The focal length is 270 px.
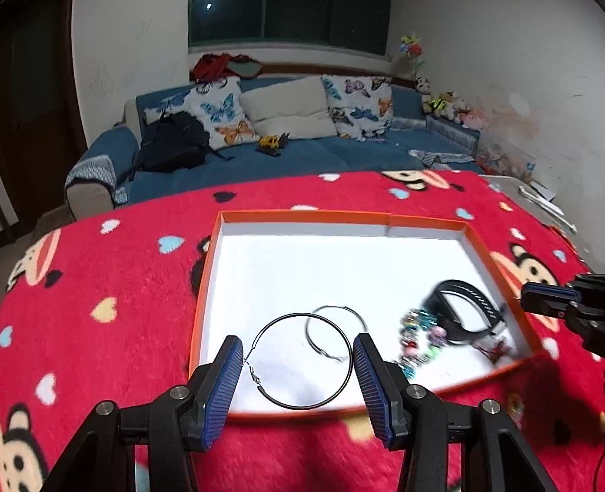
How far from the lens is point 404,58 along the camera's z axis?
2162 mm

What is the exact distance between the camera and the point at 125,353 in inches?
6.75

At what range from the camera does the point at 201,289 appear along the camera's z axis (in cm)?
18.8

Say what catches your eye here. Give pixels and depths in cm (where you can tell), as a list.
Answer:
- blue sofa [341,155]: 139.8 cm
- red monkey-print cloth [102,359]: 16.2 cm
- beaded bracelet [422,338]
- orange tray [298,217]: 27.6 cm
- large thin hoop earring [298,315]
- black watch band [467,303]

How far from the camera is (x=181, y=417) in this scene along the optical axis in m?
0.06

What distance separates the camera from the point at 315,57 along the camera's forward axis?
2039 mm

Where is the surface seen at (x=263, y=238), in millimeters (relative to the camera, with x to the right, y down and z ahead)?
(-41, -8, 279)

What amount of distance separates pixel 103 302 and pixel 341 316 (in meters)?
0.23

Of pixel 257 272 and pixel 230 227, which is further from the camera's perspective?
pixel 230 227

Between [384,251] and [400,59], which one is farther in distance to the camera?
[400,59]

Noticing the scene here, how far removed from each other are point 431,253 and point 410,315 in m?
0.10

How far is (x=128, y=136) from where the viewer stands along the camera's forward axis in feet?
4.00

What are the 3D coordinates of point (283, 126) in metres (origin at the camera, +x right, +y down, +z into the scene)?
(-0.115, -0.732, 1.522)

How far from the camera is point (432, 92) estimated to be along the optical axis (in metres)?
2.00

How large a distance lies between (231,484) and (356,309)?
17.0 cm

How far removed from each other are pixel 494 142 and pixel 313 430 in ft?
7.21

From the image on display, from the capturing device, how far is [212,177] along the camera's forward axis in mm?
1104

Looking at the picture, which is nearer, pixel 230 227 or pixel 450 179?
pixel 230 227
